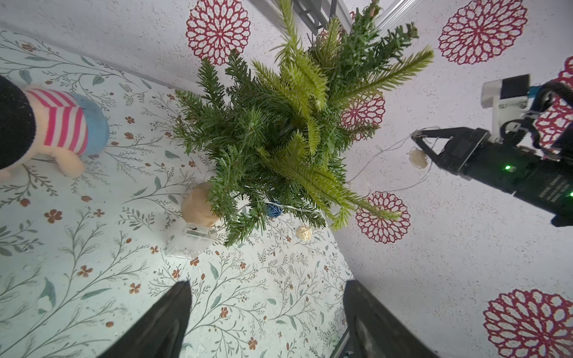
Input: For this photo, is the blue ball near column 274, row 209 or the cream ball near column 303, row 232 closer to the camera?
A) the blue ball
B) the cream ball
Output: A
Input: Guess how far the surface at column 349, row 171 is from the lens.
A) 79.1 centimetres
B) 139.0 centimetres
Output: A
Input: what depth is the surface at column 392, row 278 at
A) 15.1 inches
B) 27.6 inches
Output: B
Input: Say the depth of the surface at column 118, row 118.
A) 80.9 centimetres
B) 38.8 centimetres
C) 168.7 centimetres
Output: B
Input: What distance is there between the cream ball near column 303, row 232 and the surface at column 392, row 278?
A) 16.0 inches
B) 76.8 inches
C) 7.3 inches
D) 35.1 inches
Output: A
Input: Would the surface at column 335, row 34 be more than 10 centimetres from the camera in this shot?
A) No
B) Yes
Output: B
